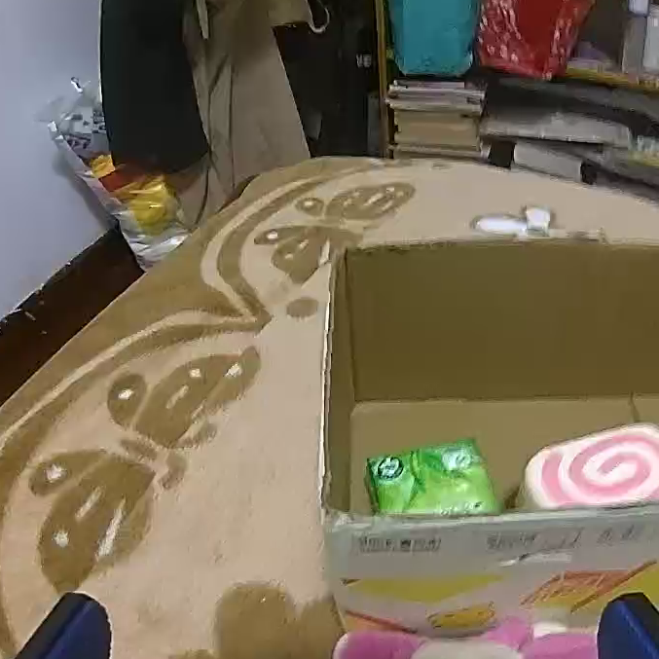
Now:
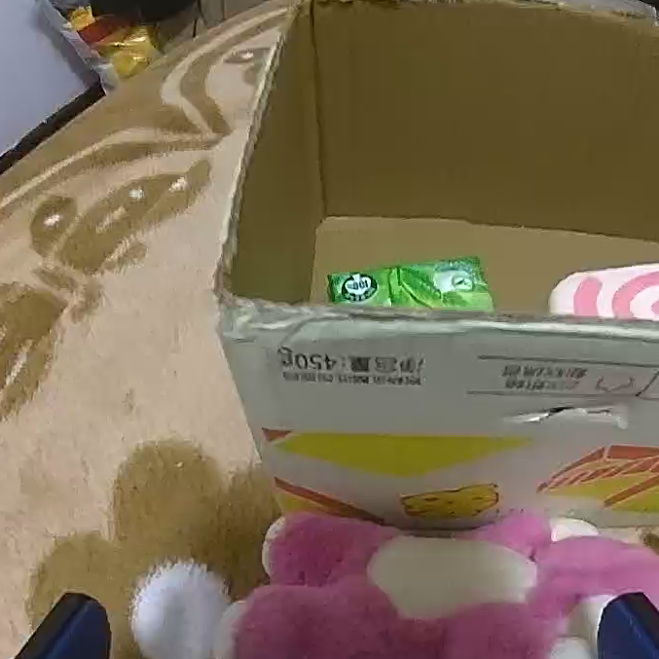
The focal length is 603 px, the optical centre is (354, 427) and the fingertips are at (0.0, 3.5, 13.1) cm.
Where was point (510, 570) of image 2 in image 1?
[503, 658]
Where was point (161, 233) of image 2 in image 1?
[227, 414]
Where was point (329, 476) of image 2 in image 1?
[381, 605]
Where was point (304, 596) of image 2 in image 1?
out of view
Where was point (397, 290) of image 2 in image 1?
[418, 470]
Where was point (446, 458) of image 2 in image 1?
[456, 590]
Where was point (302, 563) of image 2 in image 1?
out of view
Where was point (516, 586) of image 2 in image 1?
out of view
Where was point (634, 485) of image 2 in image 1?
[588, 595]
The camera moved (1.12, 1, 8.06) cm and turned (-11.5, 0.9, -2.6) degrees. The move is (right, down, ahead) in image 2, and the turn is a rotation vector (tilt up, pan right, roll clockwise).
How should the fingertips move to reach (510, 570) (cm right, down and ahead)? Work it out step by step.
In image 1: (503, 658)
Lens distortion: too large to triangulate
Depth ≈ 14.4 cm
Right of the camera ≈ 3.9 cm
Down from the camera ≈ 3.6 cm
Offset = (right, down, depth) − fingertips = (3.9, 3.6, 14.4) − (0.0, 3.5, 13.1) = (3.9, 0.1, 1.3) cm
Between the fingers? maybe
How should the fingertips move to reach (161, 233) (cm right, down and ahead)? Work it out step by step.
In image 1: (227, 414)
Lens distortion: too large to triangulate
Depth ≈ 26.2 cm
Right of the camera ≈ -9.1 cm
Down from the camera ≈ -9.1 cm
Offset = (right, down, depth) − fingertips = (-9.1, -9.1, 26.2) − (0.0, 3.5, 13.1) = (-9.1, -12.6, 13.1) cm
Between the fingers? no
